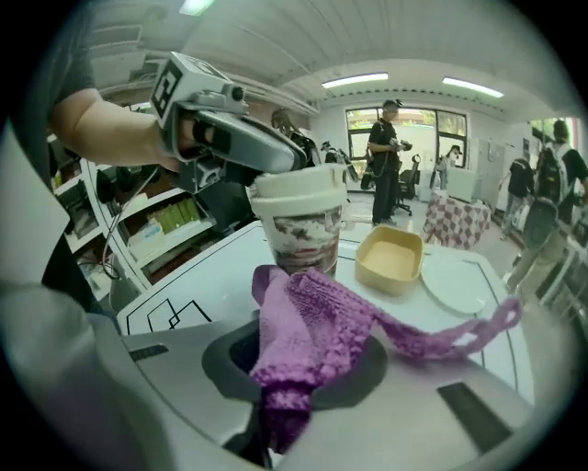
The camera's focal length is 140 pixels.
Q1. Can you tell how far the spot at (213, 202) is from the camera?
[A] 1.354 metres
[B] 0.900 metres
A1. [A] 1.354 metres

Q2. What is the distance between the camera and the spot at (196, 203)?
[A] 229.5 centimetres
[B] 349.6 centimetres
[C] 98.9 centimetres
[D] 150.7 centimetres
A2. [D] 150.7 centimetres

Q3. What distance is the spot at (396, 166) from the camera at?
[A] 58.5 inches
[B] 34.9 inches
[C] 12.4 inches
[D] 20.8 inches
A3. [A] 58.5 inches

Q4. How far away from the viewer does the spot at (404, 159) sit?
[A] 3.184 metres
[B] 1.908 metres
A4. [A] 3.184 metres

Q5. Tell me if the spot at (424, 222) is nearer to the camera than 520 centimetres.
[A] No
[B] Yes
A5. [B] Yes

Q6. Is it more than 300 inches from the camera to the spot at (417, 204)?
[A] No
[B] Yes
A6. [A] No

